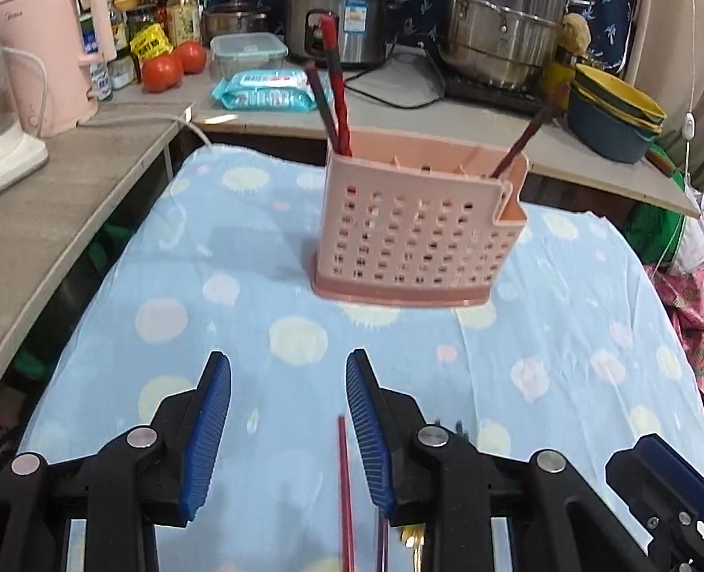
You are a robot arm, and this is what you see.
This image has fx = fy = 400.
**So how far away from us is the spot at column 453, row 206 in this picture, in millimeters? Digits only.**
305

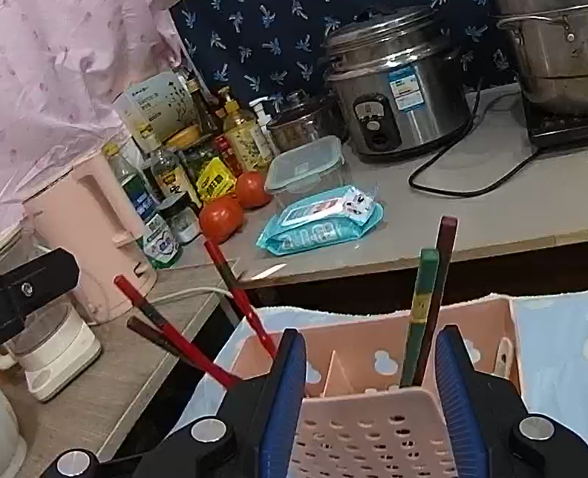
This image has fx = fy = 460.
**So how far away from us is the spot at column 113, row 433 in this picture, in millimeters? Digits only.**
460

